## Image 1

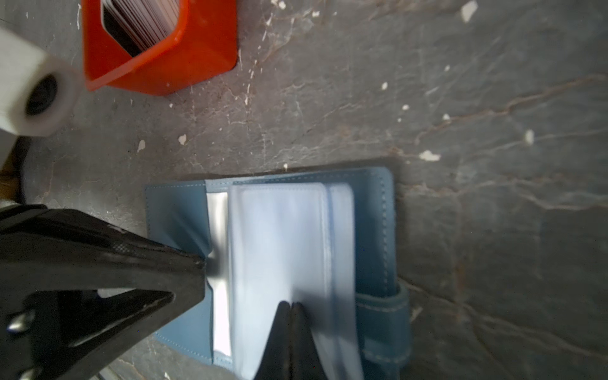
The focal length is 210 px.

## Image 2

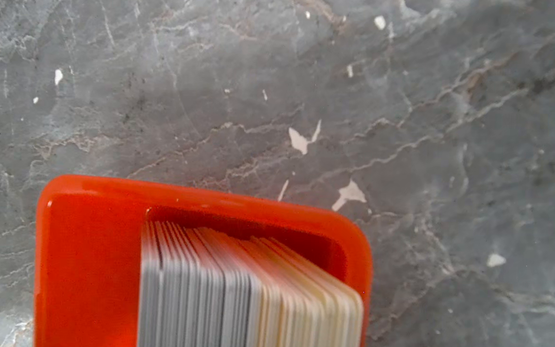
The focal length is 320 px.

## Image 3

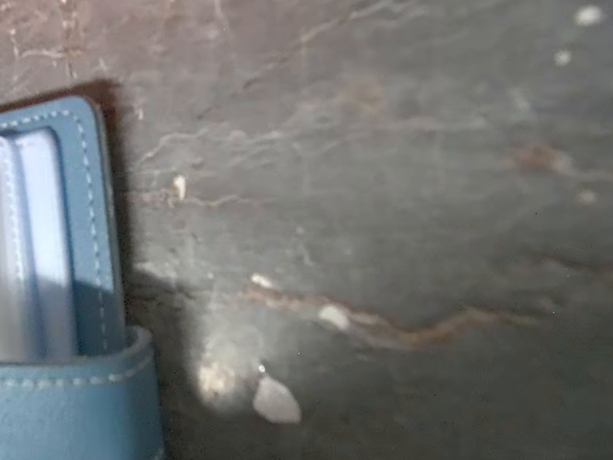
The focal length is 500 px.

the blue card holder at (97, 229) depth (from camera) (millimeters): 84
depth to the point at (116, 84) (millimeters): 87
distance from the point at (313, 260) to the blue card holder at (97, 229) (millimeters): 37
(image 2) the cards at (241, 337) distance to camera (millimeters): 70
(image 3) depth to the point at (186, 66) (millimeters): 84
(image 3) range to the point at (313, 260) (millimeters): 83
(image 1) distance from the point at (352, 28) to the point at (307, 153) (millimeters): 54
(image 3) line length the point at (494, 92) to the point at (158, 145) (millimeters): 49
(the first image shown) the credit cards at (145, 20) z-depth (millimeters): 113
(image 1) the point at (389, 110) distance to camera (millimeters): 86
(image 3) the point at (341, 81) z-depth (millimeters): 80
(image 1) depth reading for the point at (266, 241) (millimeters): 105
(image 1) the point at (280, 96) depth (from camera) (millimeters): 110
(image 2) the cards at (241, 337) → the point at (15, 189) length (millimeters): 143
